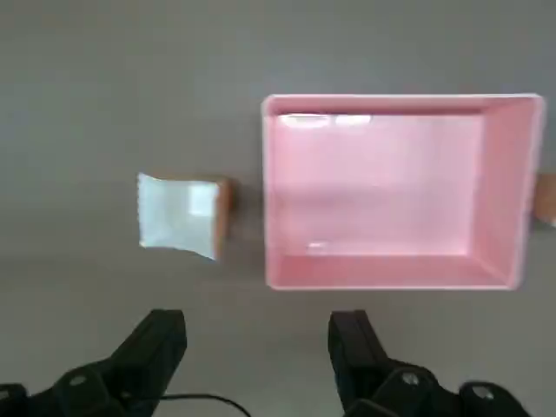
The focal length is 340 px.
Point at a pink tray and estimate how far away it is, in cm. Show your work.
Pixel: (508, 195)
Endpoints: (264, 192), (532, 191)
Span in the image = √((532 − 264)² + (192 − 191)²) = 268 px
True span ≈ 32.4 cm
Depth = focal length × true span ÷ span in the image = 340 × 32.4 ÷ 268 = 41.1 cm
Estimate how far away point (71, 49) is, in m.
0.473
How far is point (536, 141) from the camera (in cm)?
39.2
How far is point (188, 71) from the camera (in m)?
0.477
